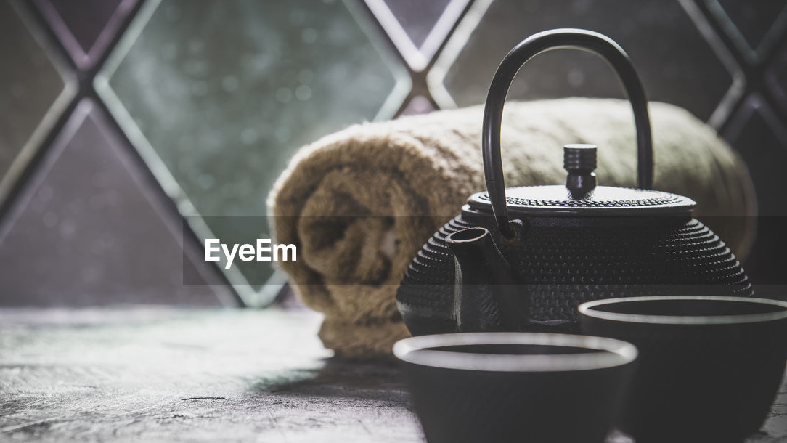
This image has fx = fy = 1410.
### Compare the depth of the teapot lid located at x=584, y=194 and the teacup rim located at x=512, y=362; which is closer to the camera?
teacup rim

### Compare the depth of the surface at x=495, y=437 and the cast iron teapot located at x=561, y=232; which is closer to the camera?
surface at x=495, y=437

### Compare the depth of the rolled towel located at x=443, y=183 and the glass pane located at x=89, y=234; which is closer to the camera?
rolled towel

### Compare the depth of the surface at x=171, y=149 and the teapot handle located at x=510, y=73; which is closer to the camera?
teapot handle located at x=510, y=73

